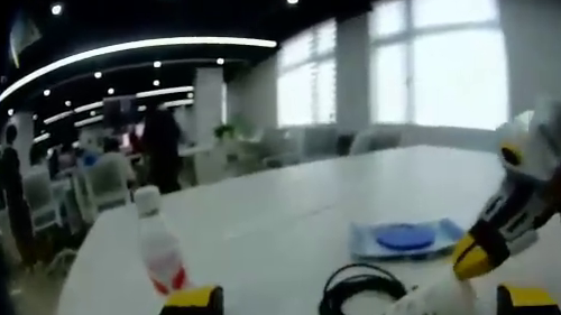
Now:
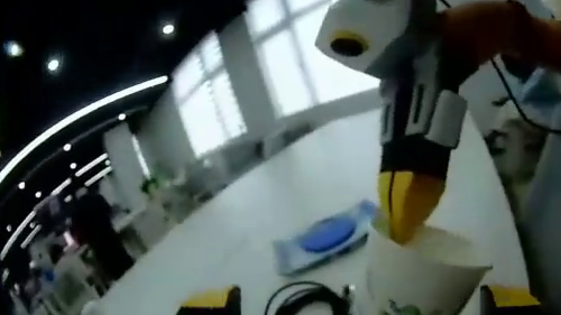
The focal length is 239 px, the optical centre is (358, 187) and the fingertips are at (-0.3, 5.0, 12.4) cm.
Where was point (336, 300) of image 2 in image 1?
[399, 295]
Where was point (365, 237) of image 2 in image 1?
[441, 251]
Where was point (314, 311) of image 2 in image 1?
[375, 298]
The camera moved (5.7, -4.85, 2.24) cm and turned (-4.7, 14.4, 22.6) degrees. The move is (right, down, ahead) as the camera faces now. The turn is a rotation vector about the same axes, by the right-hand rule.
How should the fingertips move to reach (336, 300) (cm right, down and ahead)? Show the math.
In image 1: (399, 295)
Lens distortion: too large to triangulate
Estimated depth ≈ 27.6 cm
Right of the camera ≈ -2.8 cm
Down from the camera ≈ 14.3 cm
From the fingertips = (right, down, depth) - fingertips = (-2.8, 14.3, 27.6) - (-0.3, 5.0, 12.4) = (-2.5, 9.3, 15.2) cm
Between the fingers? no
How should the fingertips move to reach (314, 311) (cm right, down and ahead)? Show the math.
In image 1: (375, 298)
Lens distortion: too large to triangulate
Estimated depth ≈ 28.3 cm
Right of the camera ≈ -5.8 cm
Down from the camera ≈ 16.4 cm
From the fingertips = (right, down, depth) - fingertips = (-5.8, 16.4, 28.3) - (-0.3, 5.0, 12.4) = (-5.5, 11.4, 15.9) cm
Between the fingers? no
